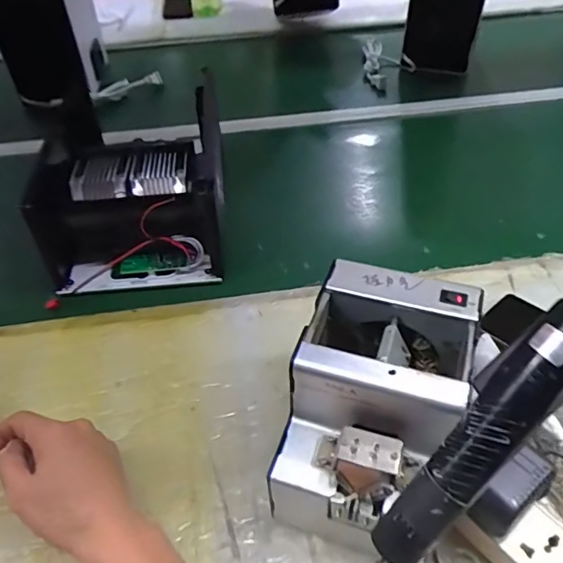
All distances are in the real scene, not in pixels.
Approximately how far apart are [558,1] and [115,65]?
3.548 feet

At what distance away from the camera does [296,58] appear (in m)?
1.29

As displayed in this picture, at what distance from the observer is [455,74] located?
108.7 centimetres

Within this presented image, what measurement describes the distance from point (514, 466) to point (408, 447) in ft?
0.27

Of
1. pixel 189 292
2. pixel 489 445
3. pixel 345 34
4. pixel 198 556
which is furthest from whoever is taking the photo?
pixel 345 34

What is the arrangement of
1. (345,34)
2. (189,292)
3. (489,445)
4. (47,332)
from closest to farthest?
(489,445), (47,332), (189,292), (345,34)

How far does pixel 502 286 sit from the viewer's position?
61.5 cm

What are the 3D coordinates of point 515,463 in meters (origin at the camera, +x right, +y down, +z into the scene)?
(0.176, 0.137, 0.393)

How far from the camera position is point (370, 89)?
1.07 metres

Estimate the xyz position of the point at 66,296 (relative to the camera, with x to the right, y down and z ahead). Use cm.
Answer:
(-25.8, 1.8, 62.6)

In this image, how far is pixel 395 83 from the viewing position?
1.07 m

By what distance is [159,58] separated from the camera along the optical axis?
4.030 ft

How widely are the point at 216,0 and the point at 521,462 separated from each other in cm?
134.3

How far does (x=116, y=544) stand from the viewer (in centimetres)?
36.2

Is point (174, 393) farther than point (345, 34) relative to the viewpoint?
No

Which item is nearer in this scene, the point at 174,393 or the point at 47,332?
the point at 174,393

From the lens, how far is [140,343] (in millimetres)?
557

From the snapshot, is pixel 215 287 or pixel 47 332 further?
pixel 215 287

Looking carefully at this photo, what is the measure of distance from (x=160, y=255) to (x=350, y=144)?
0.42 meters

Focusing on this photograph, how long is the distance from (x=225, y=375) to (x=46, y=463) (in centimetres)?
18.8

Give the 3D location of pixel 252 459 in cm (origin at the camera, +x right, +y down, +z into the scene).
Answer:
(-2.6, 15.8, 46.5)

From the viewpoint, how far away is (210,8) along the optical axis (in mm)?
1293

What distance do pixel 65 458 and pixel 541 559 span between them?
35.8 cm
